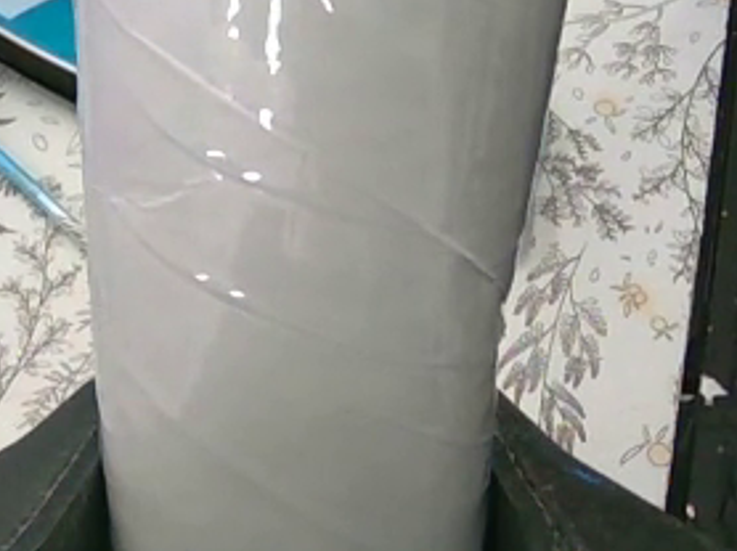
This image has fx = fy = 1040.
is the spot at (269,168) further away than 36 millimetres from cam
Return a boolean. true
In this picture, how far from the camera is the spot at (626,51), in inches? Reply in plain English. The spot at (626,51) is at a depth of 18.4 inches.
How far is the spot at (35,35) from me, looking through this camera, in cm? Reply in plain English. The spot at (35,35) sits 47.2 centimetres from the camera.
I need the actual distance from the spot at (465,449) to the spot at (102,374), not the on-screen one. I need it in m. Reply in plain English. The actual distance between the spot at (465,449) and the spot at (102,374) is close to 0.037 metres.
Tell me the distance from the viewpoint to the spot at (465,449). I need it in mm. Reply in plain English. From the lens, the spot at (465,449) is about 99 millimetres away.
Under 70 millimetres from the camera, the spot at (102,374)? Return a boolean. false
